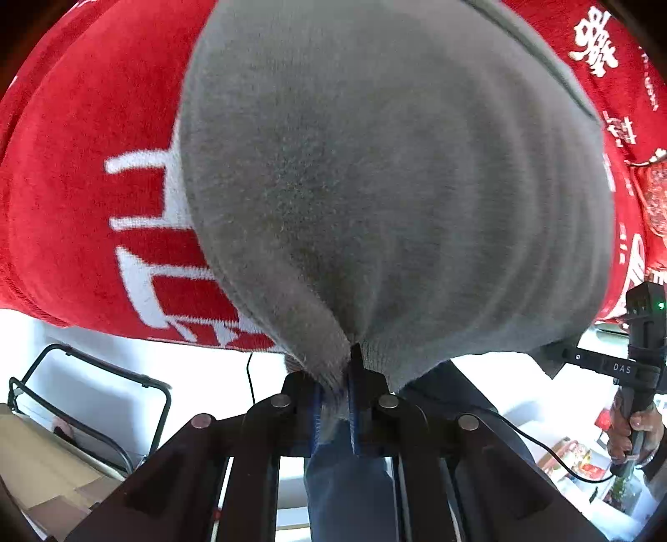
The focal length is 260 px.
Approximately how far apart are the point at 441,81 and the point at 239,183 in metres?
0.095

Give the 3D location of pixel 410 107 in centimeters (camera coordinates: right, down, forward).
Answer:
(3.0, -7.1, 8.2)

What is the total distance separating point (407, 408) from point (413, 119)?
0.108 meters

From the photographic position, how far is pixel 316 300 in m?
0.105

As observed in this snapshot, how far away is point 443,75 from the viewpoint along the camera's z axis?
0.076 metres

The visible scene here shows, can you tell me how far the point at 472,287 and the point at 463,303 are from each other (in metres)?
0.010

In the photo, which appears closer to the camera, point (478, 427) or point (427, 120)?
point (478, 427)

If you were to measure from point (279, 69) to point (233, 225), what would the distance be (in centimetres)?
6.2

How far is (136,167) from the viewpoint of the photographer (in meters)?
0.076

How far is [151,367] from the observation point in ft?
2.045

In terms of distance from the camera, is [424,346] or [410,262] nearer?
[410,262]

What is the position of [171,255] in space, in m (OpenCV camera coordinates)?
(-0.074, -0.013, 0.099)

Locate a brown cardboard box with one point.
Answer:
(37, 467)

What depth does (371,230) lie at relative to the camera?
10.3 centimetres

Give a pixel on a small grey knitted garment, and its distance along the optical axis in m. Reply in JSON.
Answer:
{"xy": [396, 187], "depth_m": 0.096}

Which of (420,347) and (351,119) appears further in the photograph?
(420,347)

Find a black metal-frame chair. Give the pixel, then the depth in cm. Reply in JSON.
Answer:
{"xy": [157, 383], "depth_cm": 62.7}

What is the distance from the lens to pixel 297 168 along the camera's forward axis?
87mm

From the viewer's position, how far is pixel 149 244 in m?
0.094

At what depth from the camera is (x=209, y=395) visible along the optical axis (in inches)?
26.89
